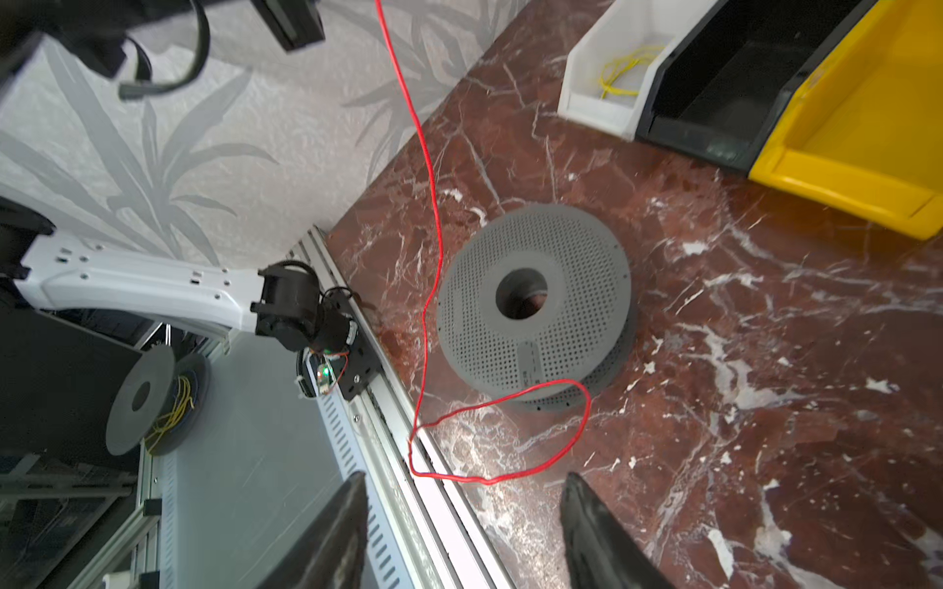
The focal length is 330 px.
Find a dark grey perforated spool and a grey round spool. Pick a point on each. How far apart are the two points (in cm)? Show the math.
Dark grey perforated spool: at (548, 250), depth ≈ 33.9 cm
Grey round spool: at (145, 391), depth ≈ 66.8 cm
Difference across the image ≈ 75.6 cm
Depth difference = 66.8 − 33.9 = 32.9 cm
Total distance = √(difference across the image² + depth difference²) = √(75.6² + 32.9²) = 82.4 cm
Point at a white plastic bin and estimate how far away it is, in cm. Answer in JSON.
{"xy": [636, 23], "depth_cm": 44.2}
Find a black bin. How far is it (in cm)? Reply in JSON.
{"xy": [728, 80], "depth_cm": 38.2}
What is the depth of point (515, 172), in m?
0.498
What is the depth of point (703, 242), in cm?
33.3
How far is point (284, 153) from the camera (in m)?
0.638
